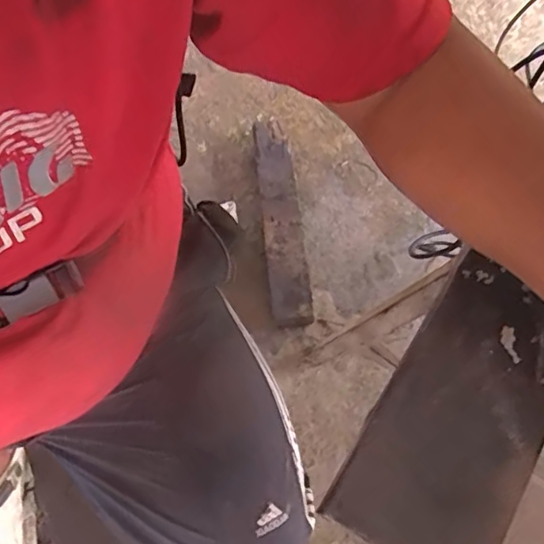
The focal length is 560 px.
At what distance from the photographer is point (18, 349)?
34.9 centimetres

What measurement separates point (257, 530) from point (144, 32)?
1.373ft

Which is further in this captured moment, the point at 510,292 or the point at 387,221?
the point at 387,221

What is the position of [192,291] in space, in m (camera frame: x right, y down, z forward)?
(-0.077, 0.019, 0.546)

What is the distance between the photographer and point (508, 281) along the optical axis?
392 millimetres

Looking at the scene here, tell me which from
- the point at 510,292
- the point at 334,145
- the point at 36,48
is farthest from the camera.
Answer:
the point at 334,145

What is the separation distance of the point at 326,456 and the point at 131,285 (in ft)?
1.741

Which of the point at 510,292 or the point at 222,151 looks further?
the point at 222,151

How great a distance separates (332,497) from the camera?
0.338m

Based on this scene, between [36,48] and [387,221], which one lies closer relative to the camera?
[36,48]

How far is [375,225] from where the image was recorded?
965 mm

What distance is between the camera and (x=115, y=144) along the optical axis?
10.88 inches

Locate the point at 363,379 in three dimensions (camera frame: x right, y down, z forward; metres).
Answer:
(0.143, 0.167, 0.876)

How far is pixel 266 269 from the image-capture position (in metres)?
0.927

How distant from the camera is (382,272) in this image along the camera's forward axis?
93.3 cm

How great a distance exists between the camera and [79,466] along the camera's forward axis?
526mm

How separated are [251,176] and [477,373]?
729mm

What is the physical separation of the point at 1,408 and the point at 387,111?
0.313 m

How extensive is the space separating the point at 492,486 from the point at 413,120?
0.744ft

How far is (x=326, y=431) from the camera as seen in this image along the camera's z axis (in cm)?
85.5

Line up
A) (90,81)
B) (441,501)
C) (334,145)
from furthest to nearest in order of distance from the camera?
1. (334,145)
2. (441,501)
3. (90,81)

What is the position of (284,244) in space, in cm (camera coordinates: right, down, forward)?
(2.0, -4.5, 93.4)
